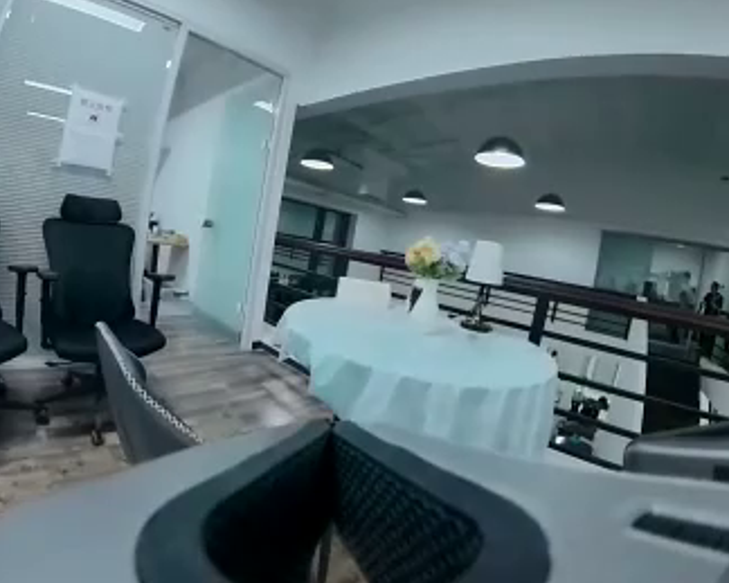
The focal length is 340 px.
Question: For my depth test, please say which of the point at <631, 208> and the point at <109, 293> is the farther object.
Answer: The point at <631, 208>, I'd say.

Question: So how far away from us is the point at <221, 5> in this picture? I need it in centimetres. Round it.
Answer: 184 cm from the camera.

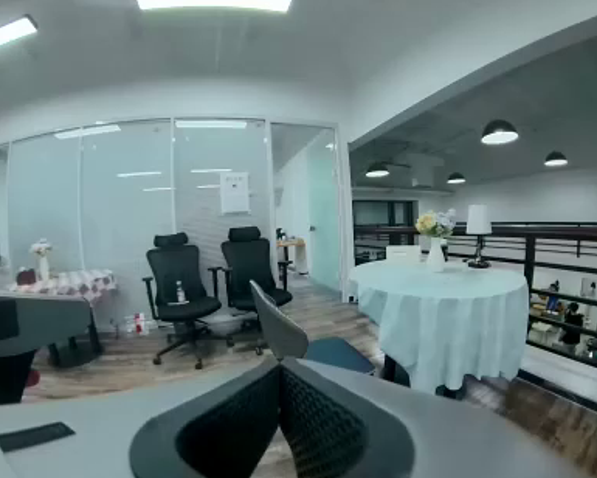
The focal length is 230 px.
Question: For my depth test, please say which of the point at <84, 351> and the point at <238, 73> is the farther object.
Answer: The point at <238, 73>, I'd say.

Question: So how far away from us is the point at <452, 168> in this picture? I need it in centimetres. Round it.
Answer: 602 cm from the camera.

